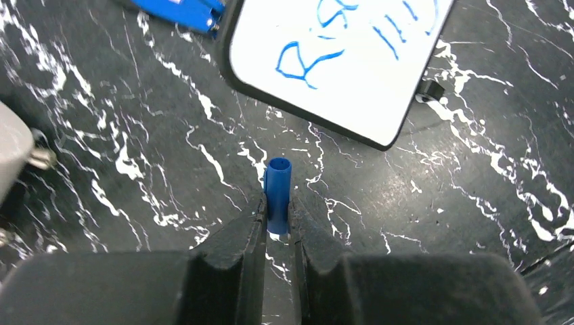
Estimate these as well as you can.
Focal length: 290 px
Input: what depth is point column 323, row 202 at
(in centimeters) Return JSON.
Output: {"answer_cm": 31.9}
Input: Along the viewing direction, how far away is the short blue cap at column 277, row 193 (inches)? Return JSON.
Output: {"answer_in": 5.2}
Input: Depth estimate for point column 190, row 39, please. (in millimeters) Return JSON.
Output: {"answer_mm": 329}
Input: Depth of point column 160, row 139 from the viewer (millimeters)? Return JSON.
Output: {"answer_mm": 344}
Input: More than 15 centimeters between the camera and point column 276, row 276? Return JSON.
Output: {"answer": true}
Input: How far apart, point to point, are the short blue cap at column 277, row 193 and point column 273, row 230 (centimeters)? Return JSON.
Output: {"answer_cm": 2.7}
